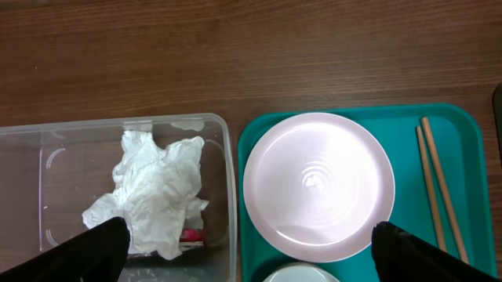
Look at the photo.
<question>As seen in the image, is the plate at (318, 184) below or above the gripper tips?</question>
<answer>above</answer>
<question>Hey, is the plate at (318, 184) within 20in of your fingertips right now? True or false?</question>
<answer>true</answer>
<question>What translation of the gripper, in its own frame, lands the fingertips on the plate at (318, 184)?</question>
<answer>right 3.5in, down 5.0in, forward 8.2in</answer>
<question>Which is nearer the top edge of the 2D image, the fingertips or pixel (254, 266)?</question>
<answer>the fingertips</answer>
